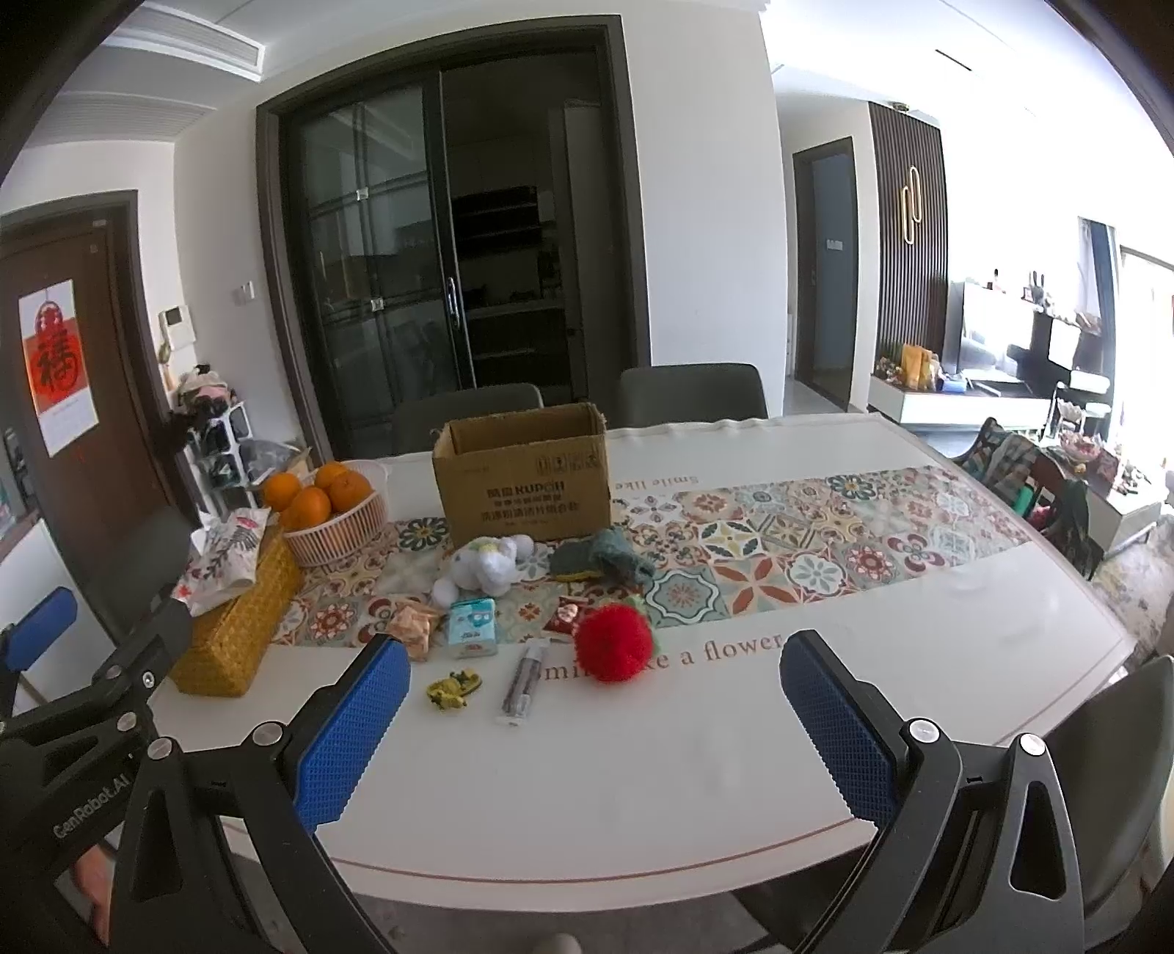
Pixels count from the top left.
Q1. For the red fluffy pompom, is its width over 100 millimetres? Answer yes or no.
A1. No

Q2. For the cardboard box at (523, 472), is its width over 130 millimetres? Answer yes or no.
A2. Yes

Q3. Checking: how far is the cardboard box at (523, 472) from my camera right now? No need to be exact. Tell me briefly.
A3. 579 millimetres, roughly.

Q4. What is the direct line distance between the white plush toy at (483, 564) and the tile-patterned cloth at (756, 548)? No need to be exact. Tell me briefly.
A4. Estimated: 358 millimetres.

